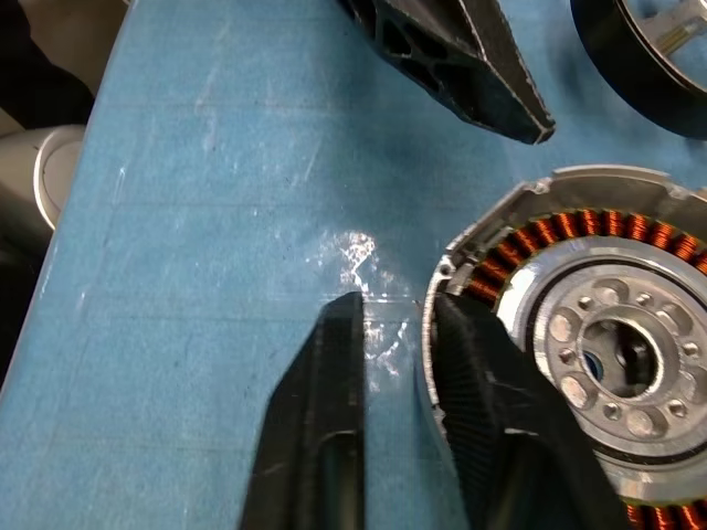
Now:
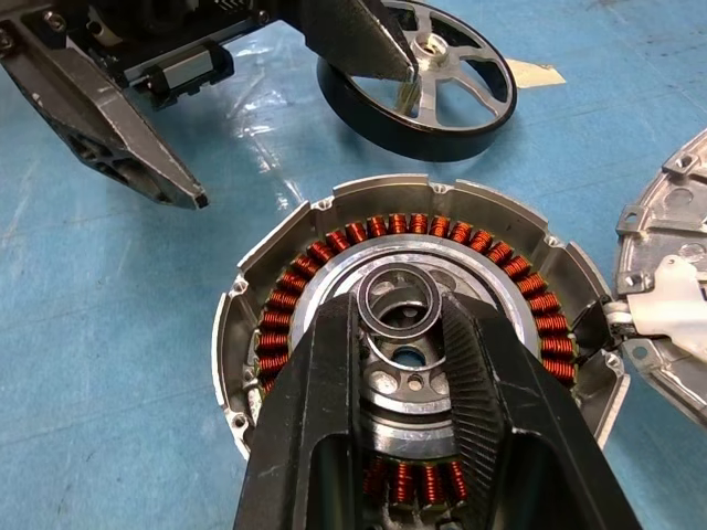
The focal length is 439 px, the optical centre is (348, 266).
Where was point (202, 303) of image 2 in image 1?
[390, 232]
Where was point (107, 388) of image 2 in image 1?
[291, 293]
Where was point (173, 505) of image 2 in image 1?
hidden
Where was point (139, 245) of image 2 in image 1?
[331, 150]
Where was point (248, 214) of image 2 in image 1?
[448, 145]
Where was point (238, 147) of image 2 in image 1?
hidden
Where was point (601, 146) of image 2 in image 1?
out of view
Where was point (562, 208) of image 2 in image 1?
out of view
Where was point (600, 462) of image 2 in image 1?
on the gripper
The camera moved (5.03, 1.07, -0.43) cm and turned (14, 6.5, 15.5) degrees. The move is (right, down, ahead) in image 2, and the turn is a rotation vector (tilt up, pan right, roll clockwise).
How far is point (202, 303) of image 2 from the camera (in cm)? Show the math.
Same point in image 1: (390, 232)
Lens distortion: small
With the camera's turn undone = (390, 232) rotated by (-14, -6.5, -15.5) degrees = (344, 335)
Disparity in x = 344 − 202 = 142 px
Pixels from centre = 344 − 348 = -4 px
Depth = (focal length × move right − pixels from centre × move ahead) ÷ disparity = (439 × 5.03 − (-4) × (-0.43)) ÷ 142 = (2208.17 − 1.72) ÷ 142 = 2206.45 ÷ 142 = 15.5 cm
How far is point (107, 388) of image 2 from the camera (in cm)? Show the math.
Same point in image 1: (291, 293)
Lens distortion: small
With the camera's turn undone = (291, 293) rotated by (-14, -6.5, -15.5) degrees = (261, 428)
Disparity in x = 261 − 107 = 154 px
Pixels from centre = 261 − 348 = -87 px
Depth = (focal length × move right − pixels from centre × move ahead) ÷ disparity = (439 × 5.03 − (-87) × (-0.43)) ÷ 154 = (2208.17 − 37.41) ÷ 154 = 2170.76 ÷ 154 = 14.1 cm
